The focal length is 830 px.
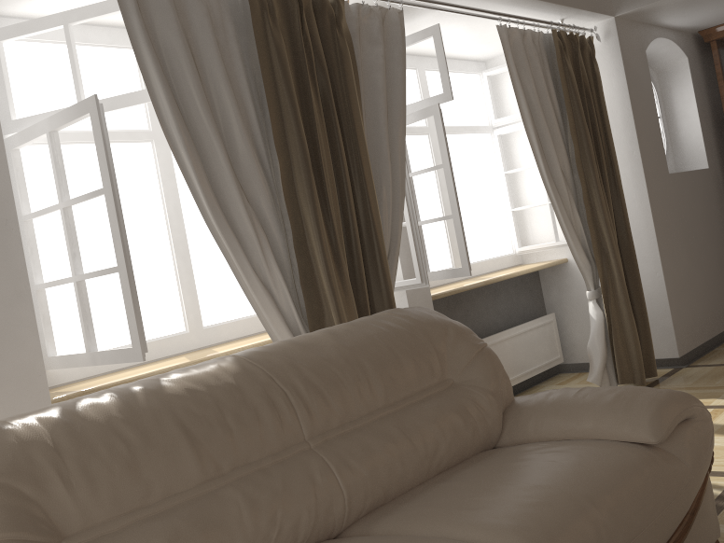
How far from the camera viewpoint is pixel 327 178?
3285 millimetres

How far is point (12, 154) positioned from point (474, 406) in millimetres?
2040

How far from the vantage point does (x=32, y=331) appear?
2.77m

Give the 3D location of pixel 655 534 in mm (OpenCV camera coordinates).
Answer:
(717, 641, 2030)

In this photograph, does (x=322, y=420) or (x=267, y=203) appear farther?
(x=267, y=203)

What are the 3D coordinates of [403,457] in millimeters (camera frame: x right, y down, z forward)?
(109, 487, 2190)

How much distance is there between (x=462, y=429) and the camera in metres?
2.38

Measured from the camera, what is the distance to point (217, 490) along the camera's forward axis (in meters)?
1.84

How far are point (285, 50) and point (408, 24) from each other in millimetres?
1603

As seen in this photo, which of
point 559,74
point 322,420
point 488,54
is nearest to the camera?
point 322,420

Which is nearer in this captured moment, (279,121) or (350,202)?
(279,121)

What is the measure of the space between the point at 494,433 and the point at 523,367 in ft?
9.70

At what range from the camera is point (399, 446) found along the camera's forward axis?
86.4 inches

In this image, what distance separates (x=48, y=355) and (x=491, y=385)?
1.75 meters

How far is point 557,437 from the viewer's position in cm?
242

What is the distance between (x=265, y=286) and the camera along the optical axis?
3.05 meters

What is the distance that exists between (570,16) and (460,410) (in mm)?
3431

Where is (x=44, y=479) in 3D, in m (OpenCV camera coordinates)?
(-0.61, 0.40, 1.63)

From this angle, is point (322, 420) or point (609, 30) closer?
point (322, 420)

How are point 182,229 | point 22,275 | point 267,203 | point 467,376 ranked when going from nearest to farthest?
point 467,376, point 22,275, point 267,203, point 182,229

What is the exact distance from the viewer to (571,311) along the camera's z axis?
5763 millimetres

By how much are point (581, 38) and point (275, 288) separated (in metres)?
3.07

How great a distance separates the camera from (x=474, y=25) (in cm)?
483
